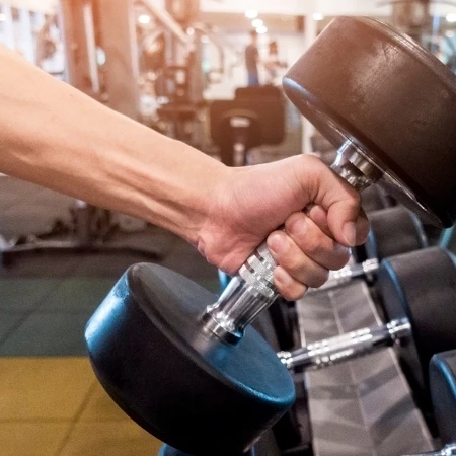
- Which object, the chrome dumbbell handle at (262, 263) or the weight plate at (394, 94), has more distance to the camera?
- The chrome dumbbell handle lies farther out.
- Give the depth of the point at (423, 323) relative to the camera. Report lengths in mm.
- About 756 mm.
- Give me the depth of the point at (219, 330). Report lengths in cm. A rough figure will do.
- The camera is 54 cm from the point at (219, 330).
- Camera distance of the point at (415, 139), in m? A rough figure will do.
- The depth is 0.44 m.
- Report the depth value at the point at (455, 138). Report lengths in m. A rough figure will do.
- 0.45 m, roughly.
